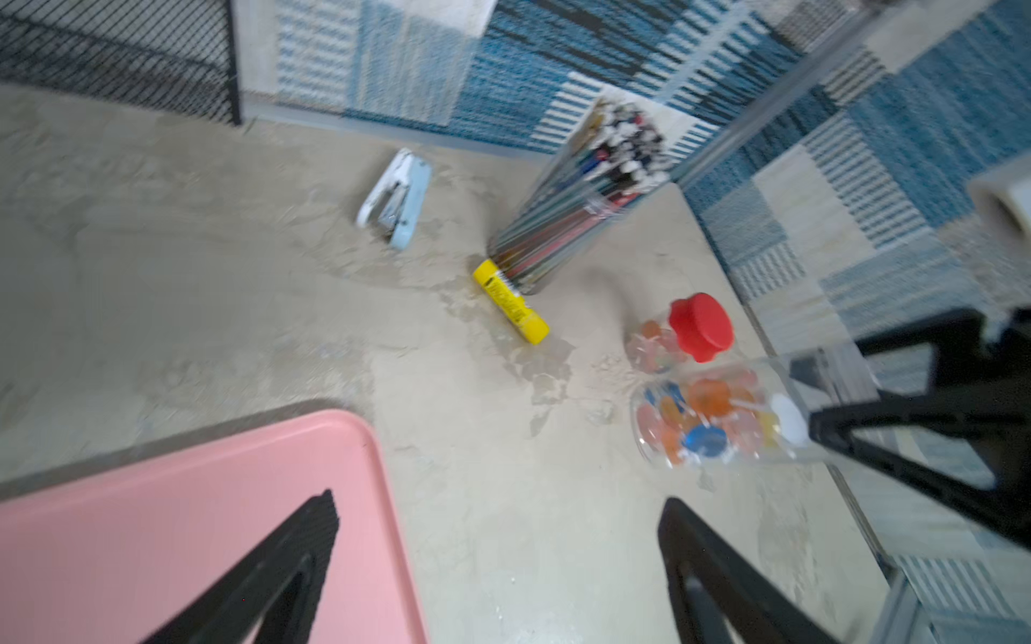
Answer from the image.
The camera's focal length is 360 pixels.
Which way, right or left, should you tell someone standing behind the camera and facing the same way to turn so the pink tray @ (116, 544) is straight ahead?
Answer: left
The lid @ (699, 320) should sit in the middle of the final image. Trimming is not allowed, only adding canvas: which side, left or right?
Answer: right
